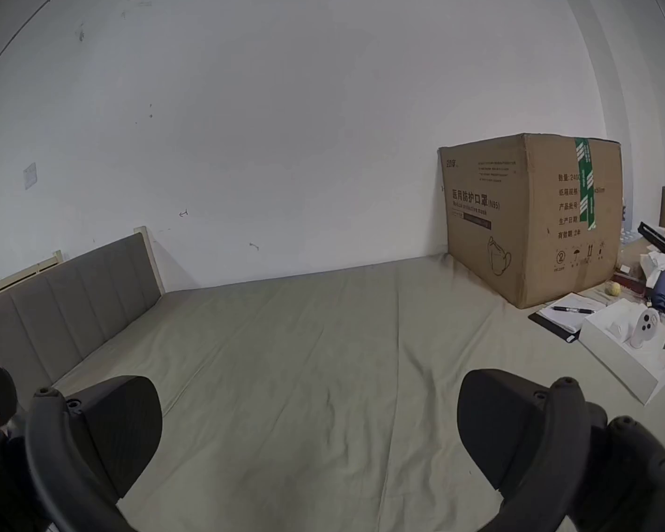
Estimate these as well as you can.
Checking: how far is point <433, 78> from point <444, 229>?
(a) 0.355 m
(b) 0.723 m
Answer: (b)
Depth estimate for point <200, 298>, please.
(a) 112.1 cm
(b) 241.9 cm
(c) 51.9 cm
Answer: (a)
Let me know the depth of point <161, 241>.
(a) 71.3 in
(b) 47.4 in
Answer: (b)
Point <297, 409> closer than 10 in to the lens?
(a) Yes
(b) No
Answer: (b)
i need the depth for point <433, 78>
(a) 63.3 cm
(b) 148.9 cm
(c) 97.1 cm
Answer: (c)
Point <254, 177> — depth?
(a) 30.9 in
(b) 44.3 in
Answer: (b)
